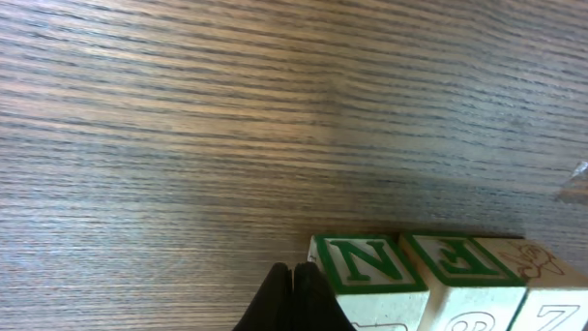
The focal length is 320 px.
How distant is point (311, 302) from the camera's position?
0.221 feet

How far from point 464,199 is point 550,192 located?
1.46 inches

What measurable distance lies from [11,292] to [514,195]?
178mm

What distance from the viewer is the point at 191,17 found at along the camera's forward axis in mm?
81

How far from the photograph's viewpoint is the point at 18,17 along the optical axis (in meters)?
0.076

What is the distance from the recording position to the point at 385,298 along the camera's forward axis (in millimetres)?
89

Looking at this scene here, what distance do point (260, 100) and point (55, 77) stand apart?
5.3 centimetres

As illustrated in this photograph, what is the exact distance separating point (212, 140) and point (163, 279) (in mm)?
53

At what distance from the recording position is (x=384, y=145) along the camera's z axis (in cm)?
10.2

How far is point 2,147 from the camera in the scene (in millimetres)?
85

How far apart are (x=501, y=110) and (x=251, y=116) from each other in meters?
0.083

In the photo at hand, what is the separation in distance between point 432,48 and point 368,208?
0.180ft

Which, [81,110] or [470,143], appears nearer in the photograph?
[81,110]

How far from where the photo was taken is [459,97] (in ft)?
0.328

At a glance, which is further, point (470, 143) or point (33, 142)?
point (470, 143)

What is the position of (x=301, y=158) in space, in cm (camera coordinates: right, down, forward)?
(0.2, -0.2, 9.9)

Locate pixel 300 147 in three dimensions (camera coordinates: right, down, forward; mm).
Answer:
(2, -6, 98)

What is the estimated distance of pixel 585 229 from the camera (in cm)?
13.0

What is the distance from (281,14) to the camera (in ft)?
0.276

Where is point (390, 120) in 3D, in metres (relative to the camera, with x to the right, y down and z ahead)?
(0.031, -0.014, 0.100)
